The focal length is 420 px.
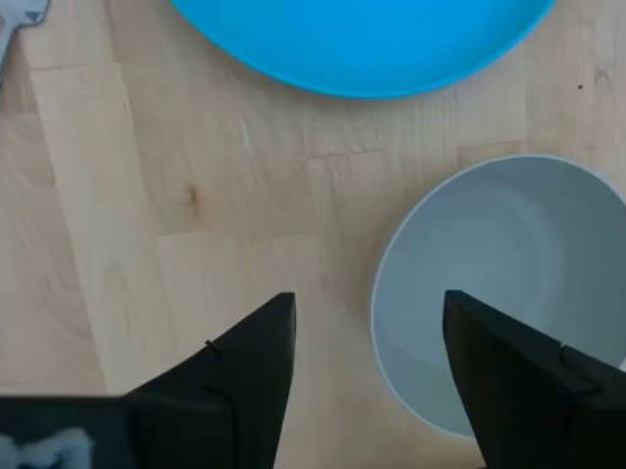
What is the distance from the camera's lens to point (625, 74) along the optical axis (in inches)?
9.92

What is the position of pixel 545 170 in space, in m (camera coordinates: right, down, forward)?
(0.123, -0.034, 0.216)

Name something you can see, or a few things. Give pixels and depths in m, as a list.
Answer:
- small grey bowl (509,289): 0.267 m

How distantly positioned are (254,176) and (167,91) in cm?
6.3

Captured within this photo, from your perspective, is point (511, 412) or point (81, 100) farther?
point (81, 100)

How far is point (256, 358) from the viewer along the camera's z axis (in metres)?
0.069

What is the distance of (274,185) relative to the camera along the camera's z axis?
0.238 meters

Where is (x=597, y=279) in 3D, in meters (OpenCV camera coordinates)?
(0.169, 0.027, 0.241)

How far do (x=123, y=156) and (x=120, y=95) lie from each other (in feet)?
0.103

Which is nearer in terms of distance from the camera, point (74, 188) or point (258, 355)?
point (258, 355)

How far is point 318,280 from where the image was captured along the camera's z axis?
25.1 cm

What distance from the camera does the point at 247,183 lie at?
23.6 cm

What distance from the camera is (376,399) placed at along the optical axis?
26.9 cm

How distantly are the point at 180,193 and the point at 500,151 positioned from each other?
0.621 ft

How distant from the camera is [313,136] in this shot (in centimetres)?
23.6

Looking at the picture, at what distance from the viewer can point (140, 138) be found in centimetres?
22.5

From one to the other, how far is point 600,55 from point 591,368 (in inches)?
10.30

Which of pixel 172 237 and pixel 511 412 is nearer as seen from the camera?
pixel 511 412
